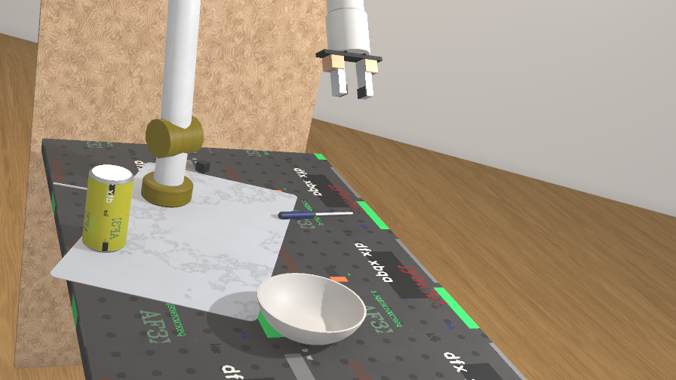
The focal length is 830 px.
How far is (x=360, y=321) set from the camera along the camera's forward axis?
1.147 metres

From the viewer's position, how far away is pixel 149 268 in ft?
4.104

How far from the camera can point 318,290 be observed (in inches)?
48.85

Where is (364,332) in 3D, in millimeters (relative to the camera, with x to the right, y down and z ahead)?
(39, 210, 1213)

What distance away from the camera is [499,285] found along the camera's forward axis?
290.9 centimetres

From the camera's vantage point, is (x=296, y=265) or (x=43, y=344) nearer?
(x=296, y=265)

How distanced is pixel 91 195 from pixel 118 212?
0.155ft

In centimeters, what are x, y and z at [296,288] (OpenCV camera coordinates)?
(-6.1, 14.7, 123.6)

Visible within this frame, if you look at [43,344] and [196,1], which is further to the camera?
[43,344]

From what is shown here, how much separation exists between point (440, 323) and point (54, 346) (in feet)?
3.586

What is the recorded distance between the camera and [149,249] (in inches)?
51.41

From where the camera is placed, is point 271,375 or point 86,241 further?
point 86,241

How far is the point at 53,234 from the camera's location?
6.062 ft

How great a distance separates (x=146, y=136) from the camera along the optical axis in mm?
1440

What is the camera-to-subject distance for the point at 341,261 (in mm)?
1409

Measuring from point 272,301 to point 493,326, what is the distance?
1.570 meters

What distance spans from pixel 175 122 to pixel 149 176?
0.125 meters
